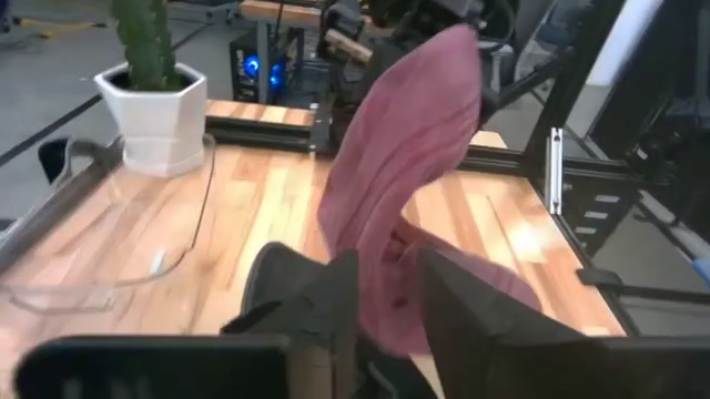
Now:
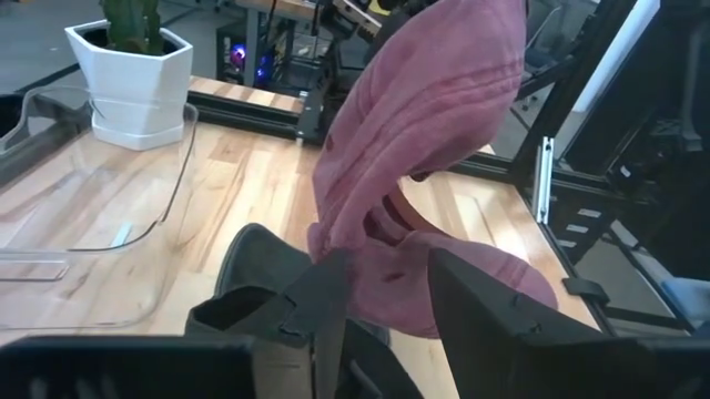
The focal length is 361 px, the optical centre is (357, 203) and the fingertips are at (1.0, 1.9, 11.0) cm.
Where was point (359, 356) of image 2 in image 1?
[376, 358]
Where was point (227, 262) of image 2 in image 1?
[251, 282]
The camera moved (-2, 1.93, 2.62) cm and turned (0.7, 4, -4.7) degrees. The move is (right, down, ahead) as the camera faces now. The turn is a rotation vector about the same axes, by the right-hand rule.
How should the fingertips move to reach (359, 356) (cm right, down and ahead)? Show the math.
In image 1: (376, 358)
Lens distortion: small
Without the rotation = (376, 358) rotated by (-0.7, -4, 4.7) degrees = (338, 363)
Parallax in x = 338 - 359 = -21 px
Pixels from centre = 338 - 357 = -19 px
Depth = (focal length * move right - pixels from centre * move ahead) / parallax = (361 * (-2) - (-19) * 2.62) / (-21) = (-722 - (-49.78)) / (-21) = -672.22 / (-21) = 32.0 cm
Right of the camera = (x - centre x) * depth / focal length = (359 - 357) * 32.0 / 361 = 0.2 cm
Down from the camera = (y - centre y) * depth / focal length = (356 - 203) * 32.0 / 361 = 13.6 cm
From the fingertips = (right, down, depth) - fingertips = (0.2, 13.6, 32.0) - (1.0, 1.9, 11.0) = (-0.8, 11.7, 21.0) cm
Is that point where the fingertips would close? no
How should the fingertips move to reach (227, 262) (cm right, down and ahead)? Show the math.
In image 1: (251, 282)
Lens distortion: small, but there's too little parallax to triangulate reliably
Depth by eye: about 30.5 cm
Right of the camera = (x - centre x) * depth / focal length = (227 - 357) * 30.5 / 361 = -11.0 cm
Down from the camera = (y - centre y) * depth / focal length = (262 - 203) * 30.5 / 361 = 5.0 cm
From the fingertips = (right, down, depth) - fingertips = (-11.0, 5.0, 30.5) - (1.0, 1.9, 11.0) = (-12.0, 3.1, 19.5) cm
Is that point where the fingertips would close? no
